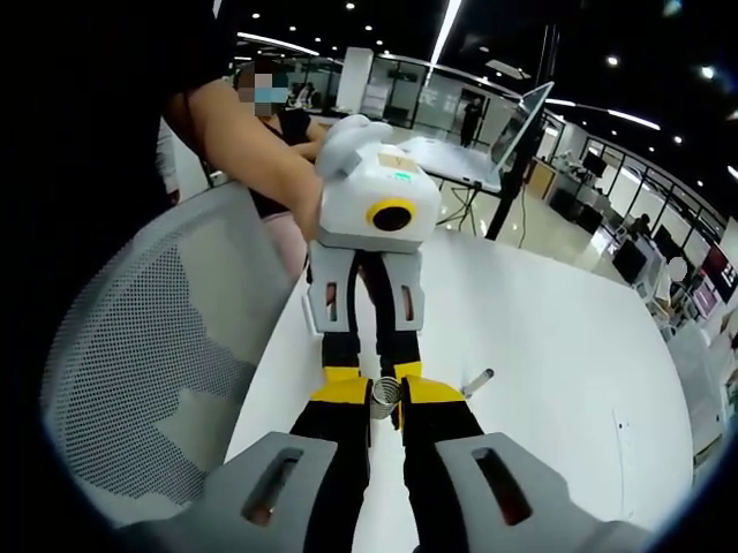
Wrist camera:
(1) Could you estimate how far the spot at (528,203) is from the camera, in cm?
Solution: 379.2 centimeters
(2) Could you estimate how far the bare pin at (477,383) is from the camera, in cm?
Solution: 23.0 centimeters
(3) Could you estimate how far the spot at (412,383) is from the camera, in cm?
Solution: 10.2 centimeters
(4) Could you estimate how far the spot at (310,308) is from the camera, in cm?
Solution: 15.0 centimeters
